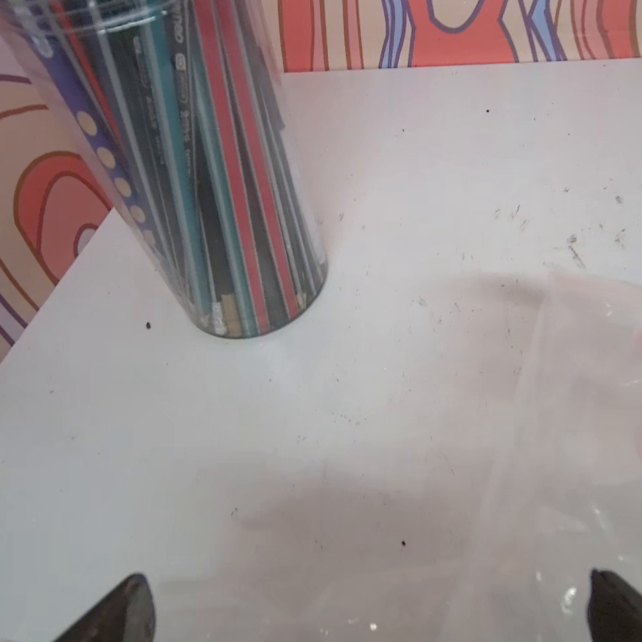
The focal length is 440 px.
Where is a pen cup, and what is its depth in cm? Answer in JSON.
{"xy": [138, 41], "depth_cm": 12.8}
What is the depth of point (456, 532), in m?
0.168
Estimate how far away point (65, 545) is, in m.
0.183
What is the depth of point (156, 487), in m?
0.192
